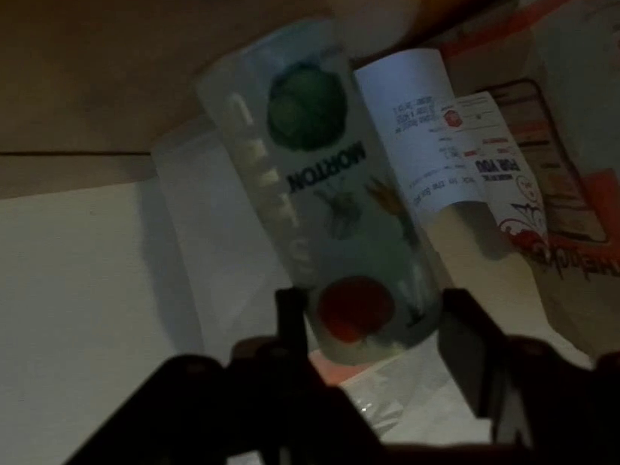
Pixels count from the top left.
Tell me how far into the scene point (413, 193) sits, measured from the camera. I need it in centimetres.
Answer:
about 41.5 cm
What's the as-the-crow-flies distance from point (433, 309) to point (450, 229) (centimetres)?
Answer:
about 43.5 cm
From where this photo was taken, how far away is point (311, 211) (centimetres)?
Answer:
about 15.2 cm
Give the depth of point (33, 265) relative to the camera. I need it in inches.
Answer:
about 24.7 in
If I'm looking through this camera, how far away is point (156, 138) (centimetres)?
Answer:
about 35.6 cm
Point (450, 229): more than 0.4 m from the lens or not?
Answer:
yep
